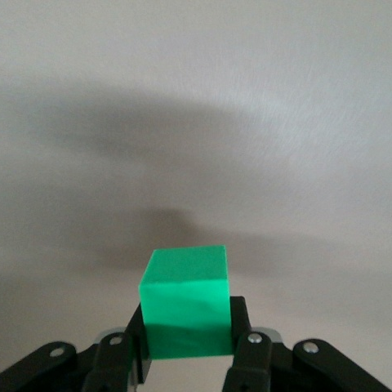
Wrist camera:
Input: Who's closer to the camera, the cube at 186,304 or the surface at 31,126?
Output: cube at 186,304
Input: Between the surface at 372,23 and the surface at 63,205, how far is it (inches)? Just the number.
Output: 8.9
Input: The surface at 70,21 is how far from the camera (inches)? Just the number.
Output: 7.5
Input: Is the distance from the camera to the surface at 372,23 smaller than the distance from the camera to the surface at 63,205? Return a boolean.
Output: True
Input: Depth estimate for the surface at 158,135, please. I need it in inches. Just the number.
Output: 8.0
